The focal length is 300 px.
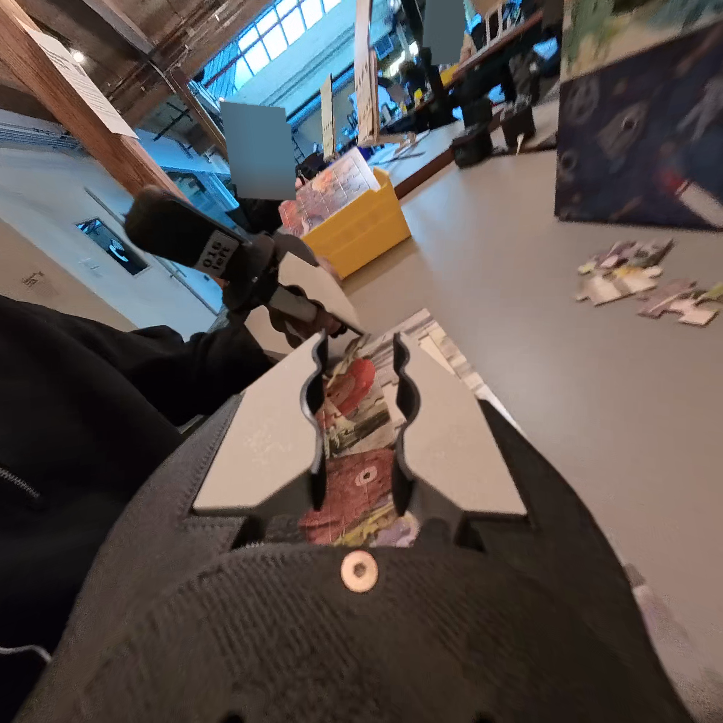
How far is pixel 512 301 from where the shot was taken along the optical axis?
10.36 inches

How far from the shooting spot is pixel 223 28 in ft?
14.271

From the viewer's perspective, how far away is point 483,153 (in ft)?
1.946

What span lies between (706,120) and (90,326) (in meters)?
0.592

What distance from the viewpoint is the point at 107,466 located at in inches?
11.34

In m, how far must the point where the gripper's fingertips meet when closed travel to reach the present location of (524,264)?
0.224

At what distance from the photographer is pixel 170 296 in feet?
14.331

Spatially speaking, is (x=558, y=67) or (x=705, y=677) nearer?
(x=705, y=677)

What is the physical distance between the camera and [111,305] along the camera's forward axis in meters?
3.321

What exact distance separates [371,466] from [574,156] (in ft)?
1.053

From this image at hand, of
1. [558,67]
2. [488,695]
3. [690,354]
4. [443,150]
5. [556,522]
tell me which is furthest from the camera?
[558,67]

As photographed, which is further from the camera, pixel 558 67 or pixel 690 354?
pixel 558 67

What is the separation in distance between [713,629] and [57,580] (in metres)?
0.341

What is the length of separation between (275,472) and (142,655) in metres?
0.034

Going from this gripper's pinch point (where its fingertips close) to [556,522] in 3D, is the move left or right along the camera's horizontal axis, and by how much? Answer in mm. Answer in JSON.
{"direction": "right", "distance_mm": 39}

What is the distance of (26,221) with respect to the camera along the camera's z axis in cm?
294.7

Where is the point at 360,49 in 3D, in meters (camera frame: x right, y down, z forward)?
(-0.002, -1.097, 1.068)

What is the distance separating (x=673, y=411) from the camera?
14.5cm

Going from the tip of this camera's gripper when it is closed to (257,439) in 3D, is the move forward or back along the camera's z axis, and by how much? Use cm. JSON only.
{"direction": "back", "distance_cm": 7.4}

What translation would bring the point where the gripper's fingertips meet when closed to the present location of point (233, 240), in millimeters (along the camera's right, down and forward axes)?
(-113, -93, 115)

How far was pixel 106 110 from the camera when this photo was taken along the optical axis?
1.478m

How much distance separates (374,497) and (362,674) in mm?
170

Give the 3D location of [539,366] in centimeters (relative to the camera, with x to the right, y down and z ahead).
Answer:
(11.9, 0.3, 20.4)

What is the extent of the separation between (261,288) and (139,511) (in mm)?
219

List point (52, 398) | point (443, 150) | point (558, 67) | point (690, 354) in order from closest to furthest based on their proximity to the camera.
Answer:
point (690, 354)
point (52, 398)
point (443, 150)
point (558, 67)

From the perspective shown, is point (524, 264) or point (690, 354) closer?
point (690, 354)

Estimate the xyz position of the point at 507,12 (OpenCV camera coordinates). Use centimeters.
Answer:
(97.6, -234.2, 203.4)
